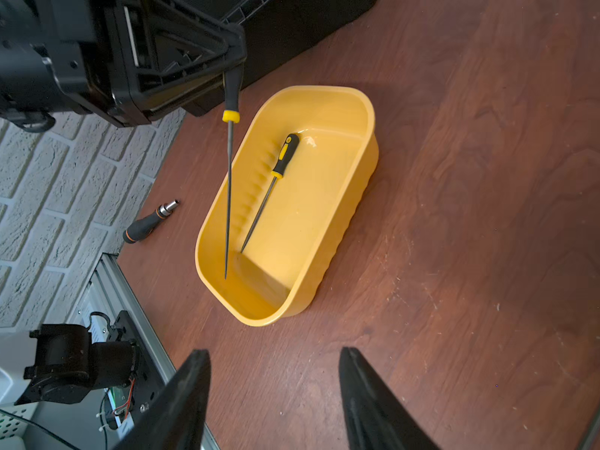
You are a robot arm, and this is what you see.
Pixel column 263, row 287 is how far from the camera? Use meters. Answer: Roughly 0.316 meters
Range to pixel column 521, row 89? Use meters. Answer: Roughly 0.244 meters
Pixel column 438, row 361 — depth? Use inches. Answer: Roughly 8.6 inches
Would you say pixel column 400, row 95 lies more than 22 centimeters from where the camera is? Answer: Yes
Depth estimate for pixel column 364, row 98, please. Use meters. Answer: Roughly 0.246 meters
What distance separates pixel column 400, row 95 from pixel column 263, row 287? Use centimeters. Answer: Roughly 26.7 centimeters
